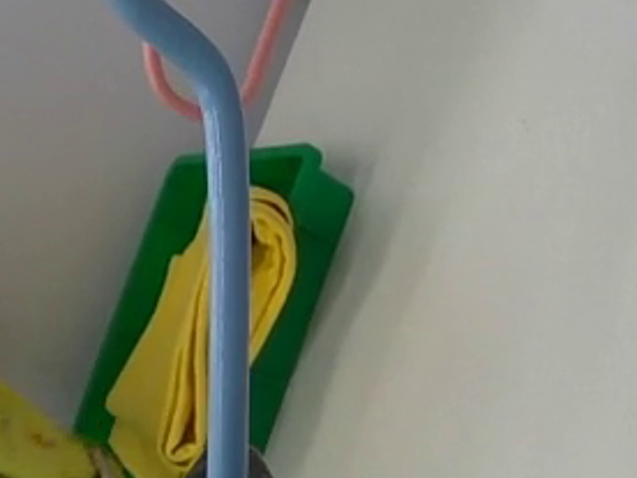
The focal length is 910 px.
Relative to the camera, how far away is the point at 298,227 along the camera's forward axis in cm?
71.4

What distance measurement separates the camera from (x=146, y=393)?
786mm

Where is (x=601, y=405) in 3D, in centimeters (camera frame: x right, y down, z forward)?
(15.4, 9.1, 49.9)

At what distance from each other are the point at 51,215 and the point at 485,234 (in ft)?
1.492

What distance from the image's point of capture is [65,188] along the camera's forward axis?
887 mm

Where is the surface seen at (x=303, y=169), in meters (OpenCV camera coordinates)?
(-0.013, -0.052, 0.711)

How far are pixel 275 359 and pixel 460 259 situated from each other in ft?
0.564

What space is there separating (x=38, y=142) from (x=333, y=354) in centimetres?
37.8

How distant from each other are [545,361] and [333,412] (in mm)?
185

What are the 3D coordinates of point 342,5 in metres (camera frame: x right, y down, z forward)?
(0.021, -0.219, 0.892)

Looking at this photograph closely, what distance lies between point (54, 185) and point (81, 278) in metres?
0.096

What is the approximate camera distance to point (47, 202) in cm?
87.7

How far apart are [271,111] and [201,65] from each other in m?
0.828

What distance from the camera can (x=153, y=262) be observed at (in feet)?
2.906

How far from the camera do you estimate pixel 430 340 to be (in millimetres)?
620

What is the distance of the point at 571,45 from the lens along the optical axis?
63.4cm

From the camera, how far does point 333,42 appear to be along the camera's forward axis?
2.889 feet

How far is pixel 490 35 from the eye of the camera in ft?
2.311
